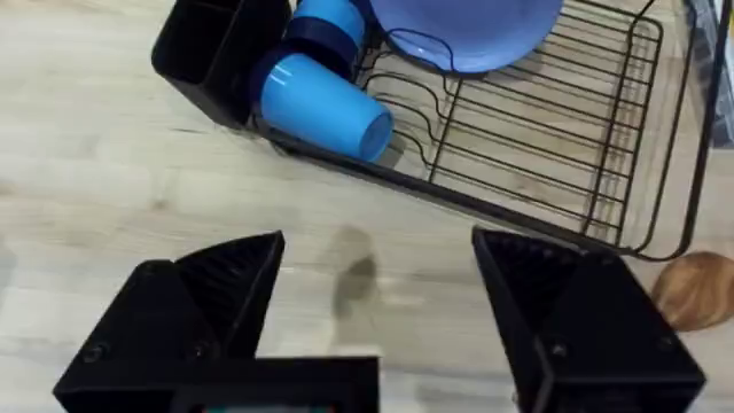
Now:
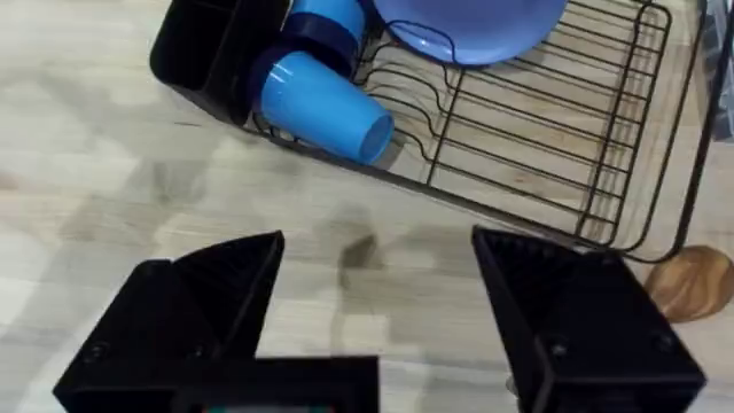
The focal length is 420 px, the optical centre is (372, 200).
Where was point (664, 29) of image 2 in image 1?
[657, 40]
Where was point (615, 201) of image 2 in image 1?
[617, 205]
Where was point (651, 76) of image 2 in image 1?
[647, 84]
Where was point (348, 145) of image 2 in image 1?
[347, 142]
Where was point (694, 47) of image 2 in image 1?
[686, 58]
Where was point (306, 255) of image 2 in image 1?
[306, 263]
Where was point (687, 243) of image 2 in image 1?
[693, 248]
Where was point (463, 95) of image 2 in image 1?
[462, 103]
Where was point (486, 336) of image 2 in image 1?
[491, 346]
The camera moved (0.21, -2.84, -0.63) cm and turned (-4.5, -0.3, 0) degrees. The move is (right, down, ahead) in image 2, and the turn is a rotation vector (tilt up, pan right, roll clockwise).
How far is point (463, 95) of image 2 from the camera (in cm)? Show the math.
Same point in image 1: (462, 103)
Lens distortion: small
Without the rotation = (462, 103) rotated by (4.5, 0.3, 0) degrees = (466, 67)
Disparity in y = 67 - 95 = -28 px
Pixels from centre = 67 - 200 = -133 px
Depth = (focal length × move down - pixels from centre × move ahead) / disparity = (420 × (-2.84) - (-133) × (-0.63)) / (-28) = (-1192.8 - 83.79) / (-28) = -1276.59 / (-28) = 45.6 cm
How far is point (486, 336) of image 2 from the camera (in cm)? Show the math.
Same point in image 1: (491, 346)
Lens distortion: small
Without the rotation = (491, 346) rotated by (4.5, 0.3, 0) degrees = (491, 310)
Disparity in y = 310 - 336 = -26 px
Pixels from centre = 310 - 200 = 110 px
Depth = (focal length × move down - pixels from centre × move ahead) / disparity = (420 × (-2.84) - 110 × (-0.63)) / (-26) = (-1192.8 - (-69.3)) / (-26) = -1123.5 / (-26) = 43.2 cm
